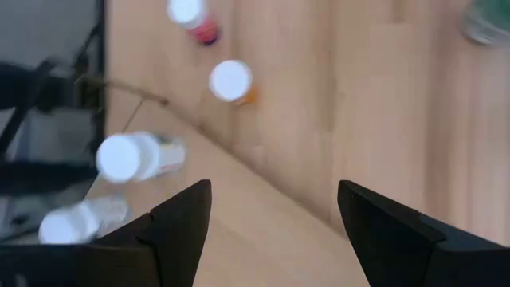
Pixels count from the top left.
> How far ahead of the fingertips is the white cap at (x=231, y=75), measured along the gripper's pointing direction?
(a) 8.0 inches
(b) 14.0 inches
(a) 8.0 inches
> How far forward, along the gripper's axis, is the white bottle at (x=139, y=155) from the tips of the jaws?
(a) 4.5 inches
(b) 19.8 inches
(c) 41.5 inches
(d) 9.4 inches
(a) 4.5 inches
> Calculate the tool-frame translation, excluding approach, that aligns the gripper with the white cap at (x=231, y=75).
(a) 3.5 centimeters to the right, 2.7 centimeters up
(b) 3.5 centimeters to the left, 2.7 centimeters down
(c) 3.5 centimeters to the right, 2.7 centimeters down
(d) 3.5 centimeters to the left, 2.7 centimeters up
(d) 3.5 centimeters to the left, 2.7 centimeters up
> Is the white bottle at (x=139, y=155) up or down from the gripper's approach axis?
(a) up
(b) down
(b) down
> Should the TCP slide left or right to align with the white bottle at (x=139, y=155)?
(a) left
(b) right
(a) left
